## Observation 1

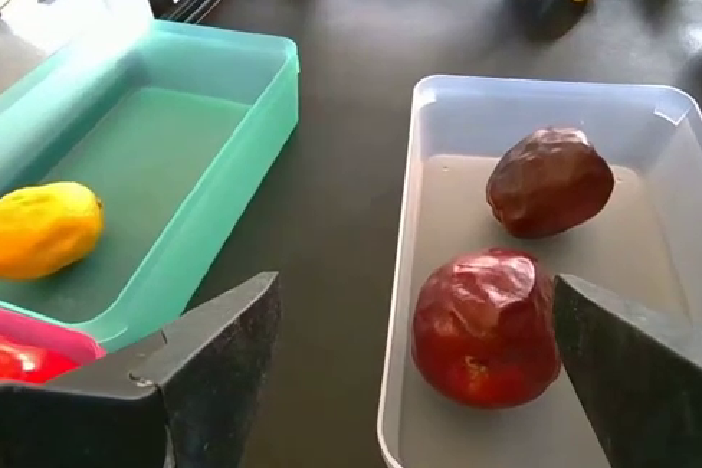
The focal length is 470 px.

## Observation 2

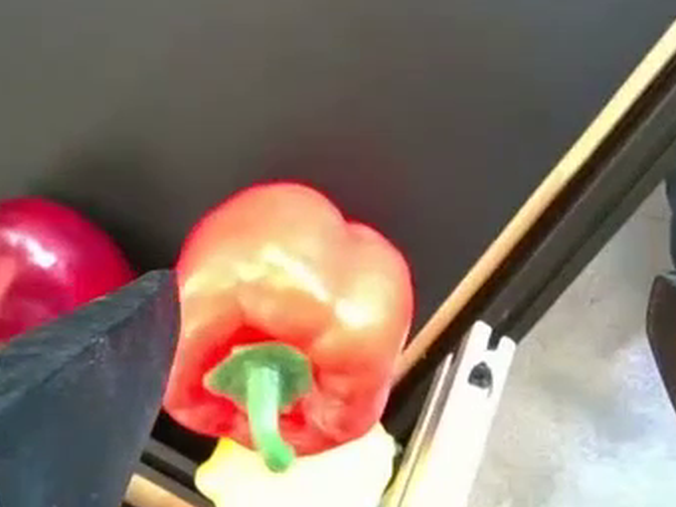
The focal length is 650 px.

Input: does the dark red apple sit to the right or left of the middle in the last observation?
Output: Left
